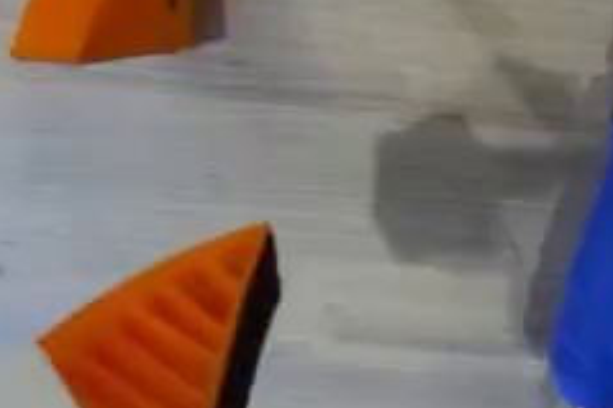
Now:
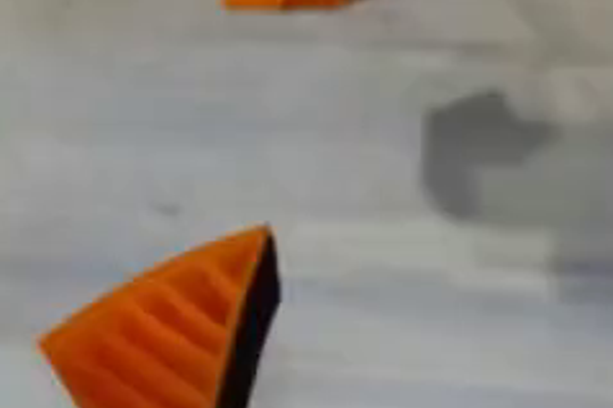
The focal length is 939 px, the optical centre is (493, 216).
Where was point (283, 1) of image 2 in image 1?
[82, 51]
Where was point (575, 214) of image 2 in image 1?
[442, 283]
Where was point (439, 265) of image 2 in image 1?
[292, 336]
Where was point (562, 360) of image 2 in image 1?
out of view
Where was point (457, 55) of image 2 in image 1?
[313, 106]
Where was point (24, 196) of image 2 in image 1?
out of view
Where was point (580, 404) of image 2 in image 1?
out of view
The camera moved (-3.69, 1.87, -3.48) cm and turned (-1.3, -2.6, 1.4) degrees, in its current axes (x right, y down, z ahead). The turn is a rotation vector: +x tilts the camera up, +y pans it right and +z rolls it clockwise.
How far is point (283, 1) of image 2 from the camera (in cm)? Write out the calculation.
Match in image 1: (82, 51)
Lens distortion: small
Corrected for the turn = (82, 51) rotated by (1.3, 2.6, -1.4) degrees = (126, 42)
Shift in x = 126 - 283 = -157 px
Pixels from centre = 126 - 493 = -367 px
Depth = (focal length * move right - pixels from centre * move ahead) / shift = (939 * (-3.69) - (-367) * (-3.48)) / (-157) = (-3464.91 - 1277.16) / (-157) = -4742.07 / (-157) = 30.2 cm
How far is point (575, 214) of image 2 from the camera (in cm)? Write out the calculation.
Match in image 1: (442, 283)
Lens distortion: small
Corrected for the turn = (442, 283) rotated by (1.3, 2.6, -1.4) degrees = (486, 262)
Shift in x = 486 - 575 = -89 px
Pixels from centre = 486 - 493 = -7 px
Depth = (focal length * move right - pixels from centre * move ahead) / shift = (939 * (-3.69) - (-7) * (-3.48)) / (-89) = (-3464.91 - 24.36) / (-89) = -3489.27 / (-89) = 39.2 cm
